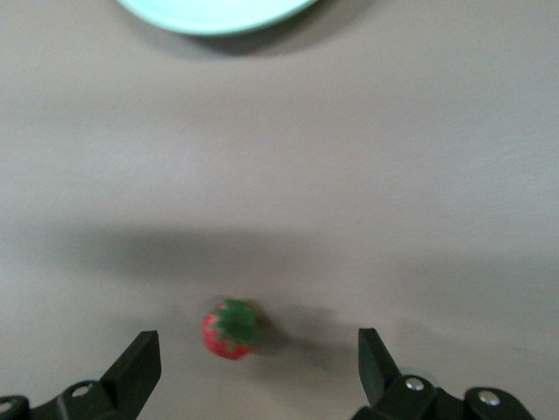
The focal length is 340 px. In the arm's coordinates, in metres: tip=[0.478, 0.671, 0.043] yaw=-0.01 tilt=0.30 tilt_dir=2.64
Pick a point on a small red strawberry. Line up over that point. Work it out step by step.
Small red strawberry: at (230, 327)
Going straight down, the gripper lands at: (279, 313)
Gap right in the picture ~ -0.025 m
Gap up in the picture ~ -0.004 m
Picture right, in the arm's axes = (cos(yaw), sin(yaw)) = (cos(-0.01), sin(-0.01)) = (1.000, -0.010)
Picture up, in the arm's axes = (-sin(yaw), cos(yaw)) = (0.010, 1.000)
Move = gap right * picture right + gap up * picture up = -0.025 * (1.000, -0.010) + (-0.004) * (0.010, 1.000) = (-0.025, -0.004) m
Target = tip + move = (0.478, 0.671) + (-0.025, -0.004) = (0.453, 0.667) m
Distance to move = sqrt((-0.025)**2 + (-0.004)**2) = 0.025 m
Lined up before the move (within 0.02 m)? 0.025 >= 0.02, so no
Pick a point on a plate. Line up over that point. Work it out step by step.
Plate: at (206, 17)
Going straight down, the gripper lands at: (279, 313)
Gap right in the picture ~ -0.039 m
Gap up in the picture ~ 0.177 m
Picture right, in the arm's axes = (cos(yaw), sin(yaw)) = (cos(-0.01), sin(-0.01)) = (1.000, -0.010)
Picture up, in the arm's axes = (-sin(yaw), cos(yaw)) = (0.010, 1.000)
Move = gap right * picture right + gap up * picture up = -0.039 * (1.000, -0.010) + 0.177 * (0.010, 1.000) = (-0.037, 0.177) m
Target = tip + move = (0.478, 0.671) + (-0.037, 0.177) = (0.441, 0.848) m
Distance to move = sqrt((-0.037)**2 + 0.177**2) = 0.181 m
Lined up before the move (within 0.02 m)? 0.181 >= 0.02, so no
